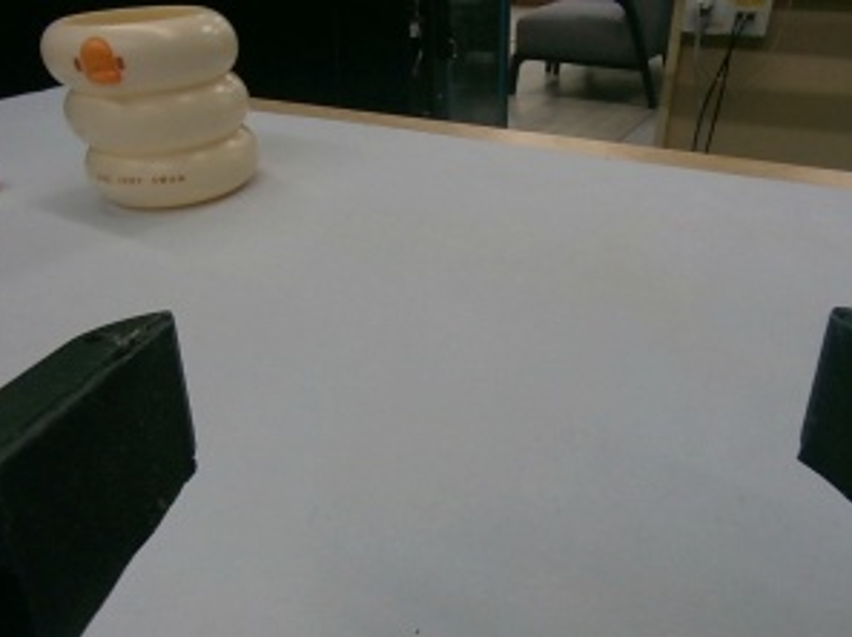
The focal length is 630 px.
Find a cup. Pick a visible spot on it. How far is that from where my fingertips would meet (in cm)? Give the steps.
Where the fingertips would meet: pixel (501, 380), depth ≈ 11.2 cm
Cup: pixel (139, 58), depth ≈ 32.0 cm
Ahead = object depth − fingertip depth = 32.0 − 11.2 = 20.8 cm
Right of the fingertips ≈ -17.0 cm
Down from the fingertips ≈ -15.4 cm
Straight-line distance = √(ahead² + right² + down²) = √(20.8² + (-17.0)² + (-15.4)²) = 31.0 cm
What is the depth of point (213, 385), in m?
0.229
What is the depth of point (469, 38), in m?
1.750
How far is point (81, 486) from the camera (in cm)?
6.4
